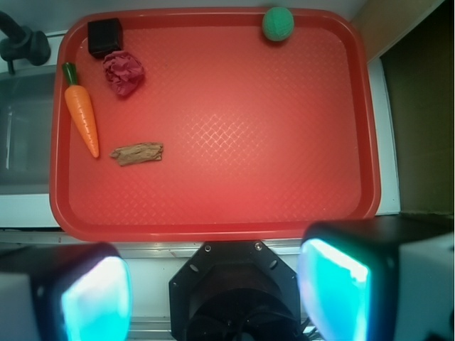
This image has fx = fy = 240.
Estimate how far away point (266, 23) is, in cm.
28.0
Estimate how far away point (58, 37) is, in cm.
30.4
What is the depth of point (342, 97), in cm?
29.7
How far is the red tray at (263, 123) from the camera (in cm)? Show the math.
Real size: about 39.6 cm
Edge pixels: (53, 127), (373, 121)
Apparent size = sqrt((373 - 53)^2 + (127 - 121)^2) = 320 px
Distance from the camera = focal length * real size / apparent size = 240 * 39.6 / 320 = 29.7 cm
